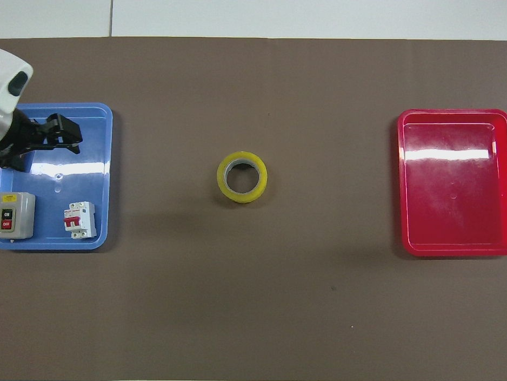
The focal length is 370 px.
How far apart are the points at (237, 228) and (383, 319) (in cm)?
38.5
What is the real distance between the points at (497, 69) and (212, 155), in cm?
71.0
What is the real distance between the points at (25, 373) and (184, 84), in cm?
73.6
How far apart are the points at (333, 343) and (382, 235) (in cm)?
26.5
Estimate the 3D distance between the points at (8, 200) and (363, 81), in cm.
84.4
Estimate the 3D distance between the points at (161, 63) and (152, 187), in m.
0.301
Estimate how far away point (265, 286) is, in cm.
83.6
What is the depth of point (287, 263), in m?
0.841
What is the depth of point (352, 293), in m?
0.838
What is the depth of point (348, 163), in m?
0.868
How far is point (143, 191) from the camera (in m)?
0.855
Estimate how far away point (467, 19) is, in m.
0.913
